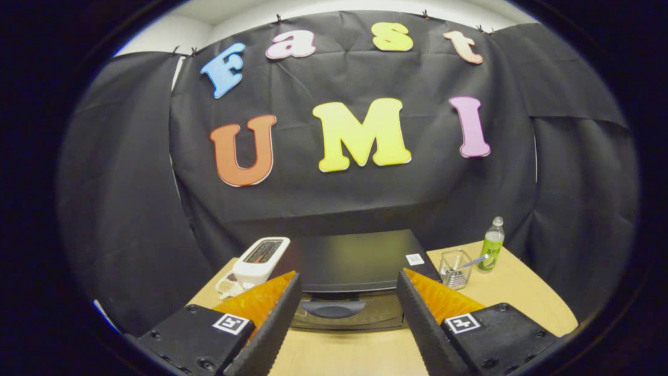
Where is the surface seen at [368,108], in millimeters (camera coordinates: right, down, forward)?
(125, -348, 685)

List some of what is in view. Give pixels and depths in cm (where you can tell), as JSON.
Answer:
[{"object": "table", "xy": [345, 365]}, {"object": "toaster oven", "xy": [351, 274], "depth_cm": 32.8}]

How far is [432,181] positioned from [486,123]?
420 millimetres

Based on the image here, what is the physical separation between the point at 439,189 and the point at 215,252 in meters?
1.068

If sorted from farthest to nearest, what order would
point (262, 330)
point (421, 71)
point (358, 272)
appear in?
point (421, 71)
point (358, 272)
point (262, 330)

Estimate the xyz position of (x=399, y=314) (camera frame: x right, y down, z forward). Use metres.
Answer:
(0.115, 0.267, 0.275)

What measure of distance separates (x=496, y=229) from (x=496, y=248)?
2.60 inches

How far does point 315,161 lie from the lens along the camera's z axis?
2.358 ft

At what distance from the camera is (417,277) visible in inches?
4.48

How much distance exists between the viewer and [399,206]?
2.307ft

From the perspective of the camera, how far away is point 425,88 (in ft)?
2.120

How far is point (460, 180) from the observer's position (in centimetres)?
67.2

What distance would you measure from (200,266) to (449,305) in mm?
1117

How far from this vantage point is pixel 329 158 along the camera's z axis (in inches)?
28.15

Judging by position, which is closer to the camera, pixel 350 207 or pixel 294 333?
pixel 294 333

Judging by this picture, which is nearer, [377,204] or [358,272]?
[358,272]

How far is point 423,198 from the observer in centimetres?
69.0

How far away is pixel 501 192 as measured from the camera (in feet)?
2.130
